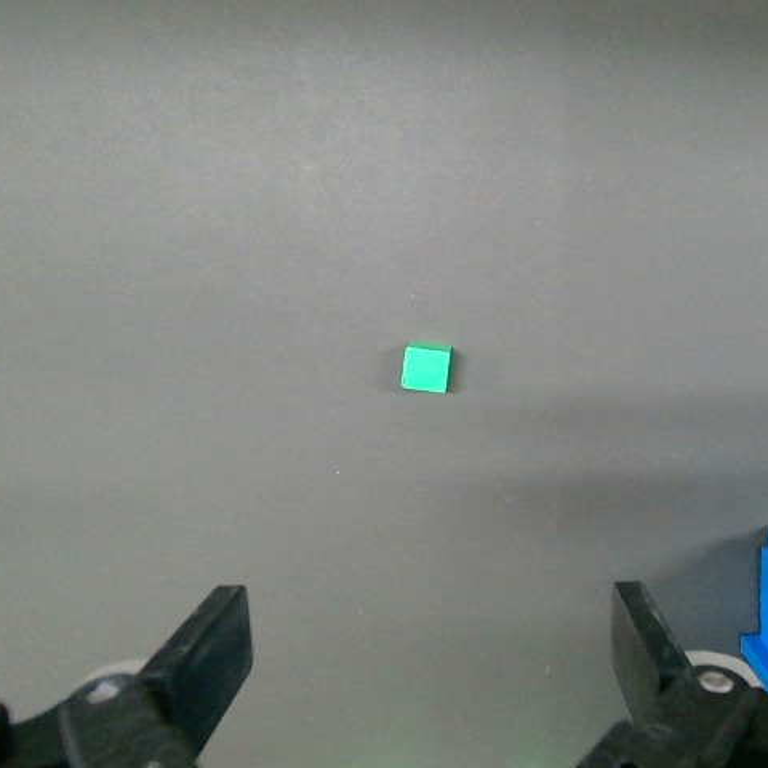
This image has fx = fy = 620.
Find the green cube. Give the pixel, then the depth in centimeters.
(426, 370), 52.1 cm

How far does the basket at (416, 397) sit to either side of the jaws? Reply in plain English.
I'd need a view that shows the basket, and this one doesn't.

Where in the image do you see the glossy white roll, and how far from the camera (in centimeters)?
I can't answer that: there isn't a glossy white roll in the photo.

